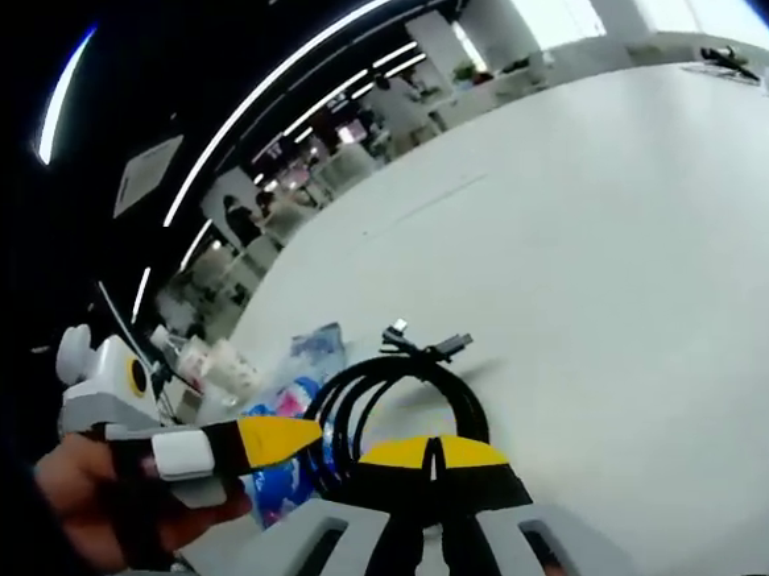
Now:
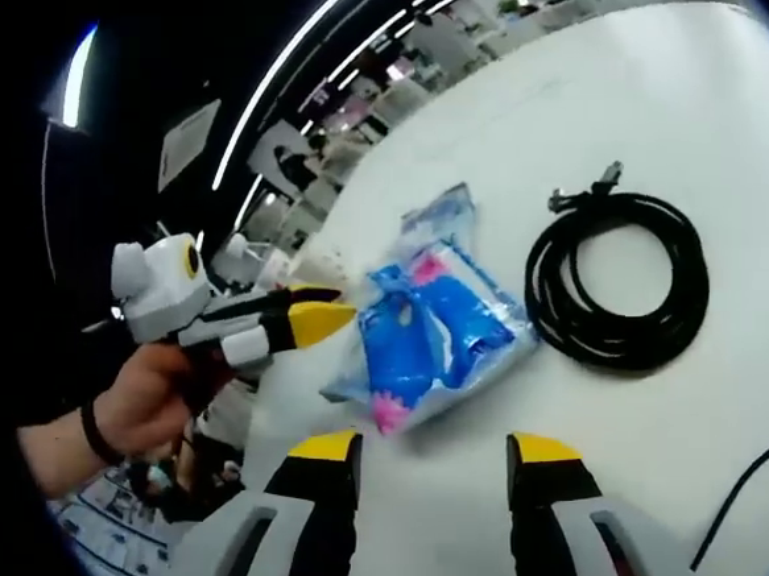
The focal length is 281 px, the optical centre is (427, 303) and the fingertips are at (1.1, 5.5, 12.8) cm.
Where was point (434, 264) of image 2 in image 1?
[292, 401]
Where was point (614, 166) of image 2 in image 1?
[461, 338]
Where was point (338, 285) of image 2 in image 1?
[241, 391]
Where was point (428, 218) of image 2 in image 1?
[309, 348]
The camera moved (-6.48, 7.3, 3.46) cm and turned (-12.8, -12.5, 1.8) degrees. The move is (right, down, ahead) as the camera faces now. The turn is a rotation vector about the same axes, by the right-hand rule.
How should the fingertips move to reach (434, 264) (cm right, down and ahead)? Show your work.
Match in image 1: (292, 401)
Lens distortion: too large to triangulate
Depth ≈ 22.5 cm
Right of the camera = (x - centre x) · depth / focal length = (434 - 427) · 22.5 / 281 = 0.6 cm
Down from the camera = (y - centre y) · depth / focal length = (264 - 303) · 22.5 / 281 = -3.1 cm
Offset = (right, down, depth) - fingertips = (0.6, -3.1, 22.5) - (1.1, 5.5, 12.8) = (-0.5, -8.6, 9.7) cm
Is that point where the fingertips would close? no
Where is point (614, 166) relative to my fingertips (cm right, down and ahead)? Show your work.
Match in image 1: (461, 338)
Lens distortion: too large to triangulate
Depth ≈ 13.5 cm
Right of the camera ≈ 12.0 cm
Down from the camera ≈ -8.8 cm
Offset = (right, down, depth) - fingertips = (12.0, -8.8, 13.5) - (1.1, 5.5, 12.8) = (10.9, -14.3, 0.7) cm
Is that point where the fingertips would close? no
